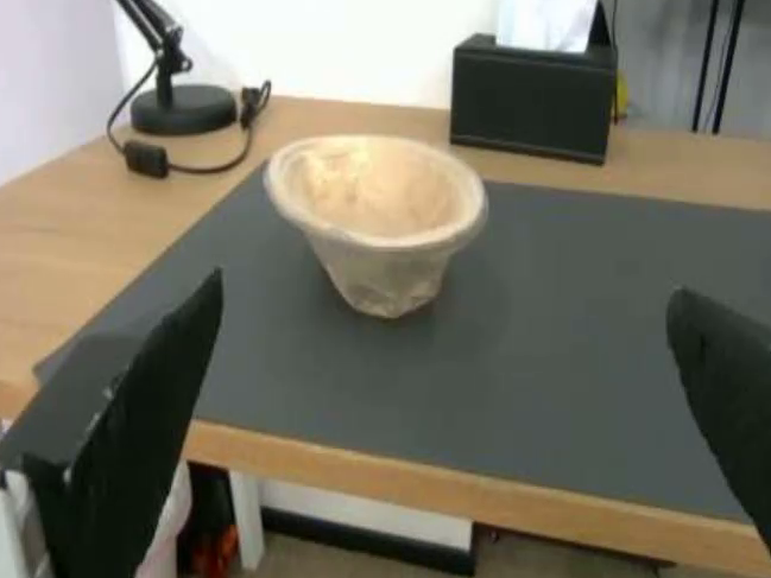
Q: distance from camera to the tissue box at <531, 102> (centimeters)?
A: 70.7 cm
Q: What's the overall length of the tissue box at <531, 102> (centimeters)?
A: 19.3 cm
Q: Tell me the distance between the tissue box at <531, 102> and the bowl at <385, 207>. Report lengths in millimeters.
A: 295 mm
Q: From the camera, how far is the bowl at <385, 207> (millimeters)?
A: 504 mm
